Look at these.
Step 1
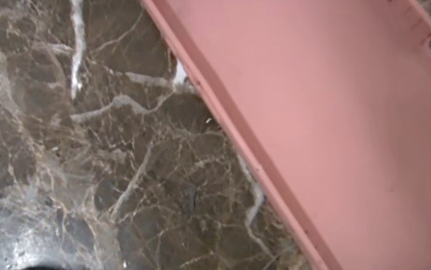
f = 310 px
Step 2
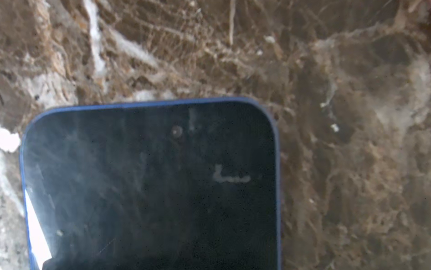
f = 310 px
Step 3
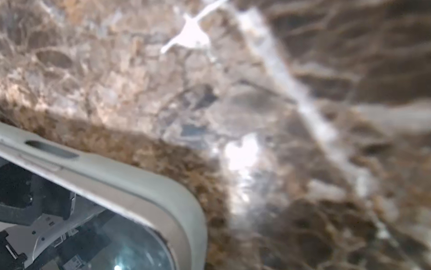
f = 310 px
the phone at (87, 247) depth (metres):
0.094
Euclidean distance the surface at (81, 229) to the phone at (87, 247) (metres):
0.006
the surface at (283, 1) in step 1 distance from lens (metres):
0.134
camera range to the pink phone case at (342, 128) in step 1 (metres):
0.122
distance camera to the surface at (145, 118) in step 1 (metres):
0.122
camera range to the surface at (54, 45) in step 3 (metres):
0.084
